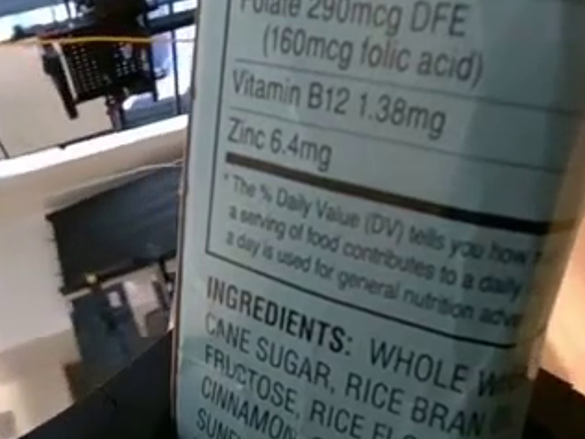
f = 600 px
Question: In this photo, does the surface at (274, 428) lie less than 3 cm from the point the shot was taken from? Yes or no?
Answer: No

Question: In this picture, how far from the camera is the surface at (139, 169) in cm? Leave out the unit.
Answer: 492

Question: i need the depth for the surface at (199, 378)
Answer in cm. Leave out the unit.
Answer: 6

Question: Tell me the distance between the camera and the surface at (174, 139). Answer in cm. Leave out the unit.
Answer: 497

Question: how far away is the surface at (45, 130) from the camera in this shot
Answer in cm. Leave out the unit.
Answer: 448

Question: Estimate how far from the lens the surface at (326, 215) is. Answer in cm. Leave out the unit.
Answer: 6

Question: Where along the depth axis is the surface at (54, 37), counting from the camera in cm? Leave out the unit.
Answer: 230

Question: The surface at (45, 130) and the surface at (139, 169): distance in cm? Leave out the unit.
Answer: 81

